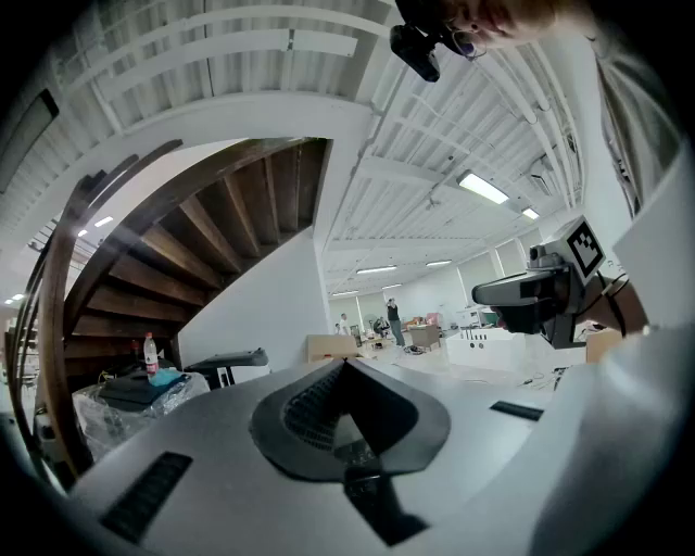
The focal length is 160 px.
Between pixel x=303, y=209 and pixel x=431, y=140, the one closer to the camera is pixel x=431, y=140.
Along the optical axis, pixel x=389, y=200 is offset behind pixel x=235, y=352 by sixty-three centimetres.
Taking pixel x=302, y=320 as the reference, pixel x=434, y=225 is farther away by ninety-seven centimetres.
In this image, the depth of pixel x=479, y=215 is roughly two hundred fifty-three centimetres.
